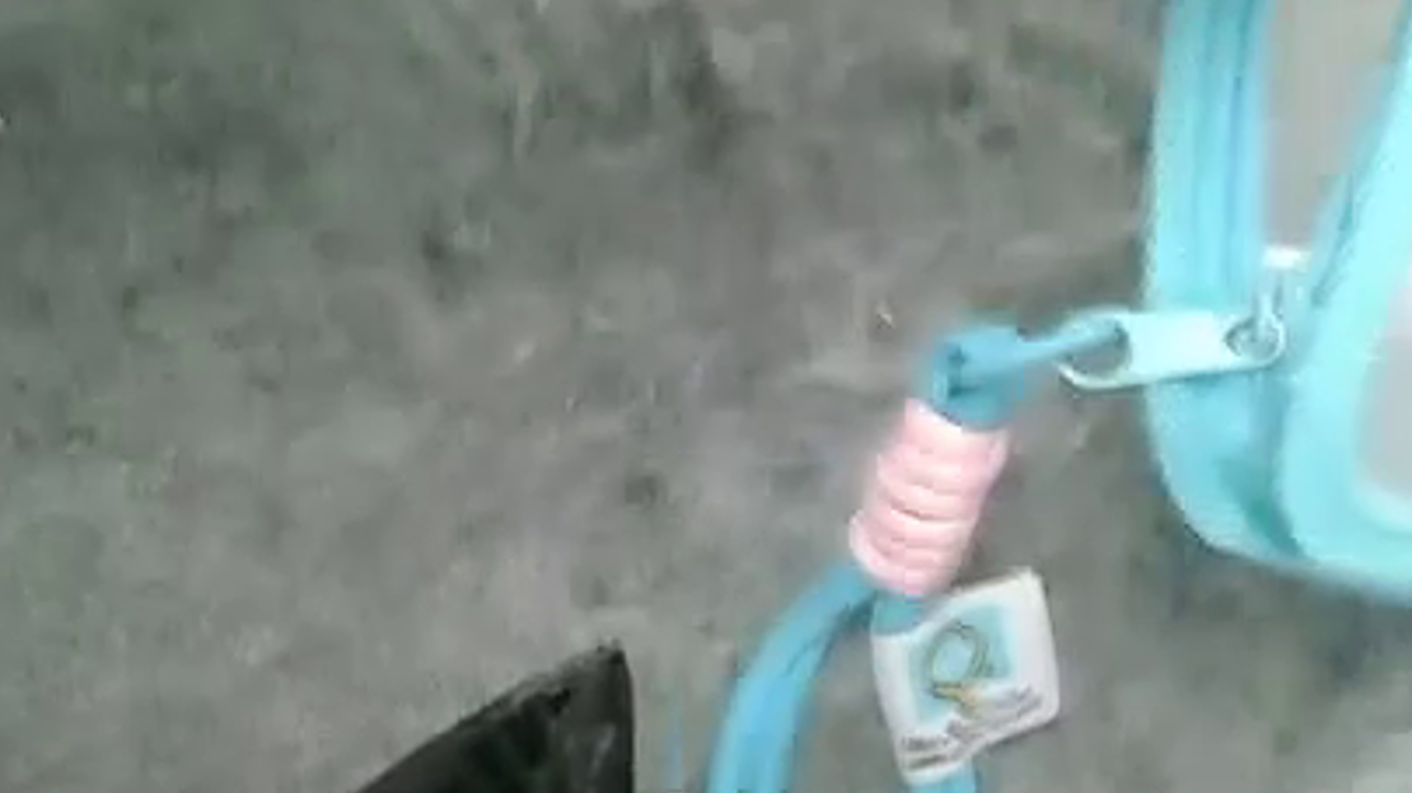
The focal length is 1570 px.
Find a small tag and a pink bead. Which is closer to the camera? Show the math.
Small tag: pixel (969, 665), depth ≈ 25.7 cm
Pink bead: pixel (920, 490), depth ≈ 23.3 cm
Depths: 23.3 < 25.7
Closer: pink bead
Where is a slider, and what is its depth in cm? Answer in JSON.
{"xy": [1176, 344], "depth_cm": 21.7}
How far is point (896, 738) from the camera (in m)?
0.252
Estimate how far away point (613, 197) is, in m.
0.245
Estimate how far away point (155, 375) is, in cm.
22.4
